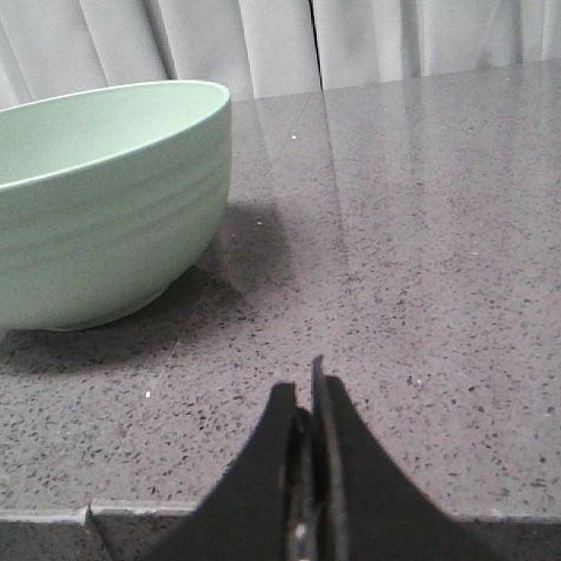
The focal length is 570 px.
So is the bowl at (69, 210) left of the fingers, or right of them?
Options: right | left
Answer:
left
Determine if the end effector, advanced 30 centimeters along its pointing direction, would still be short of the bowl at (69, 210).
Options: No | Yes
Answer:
No
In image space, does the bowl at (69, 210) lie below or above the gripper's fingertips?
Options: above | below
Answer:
above
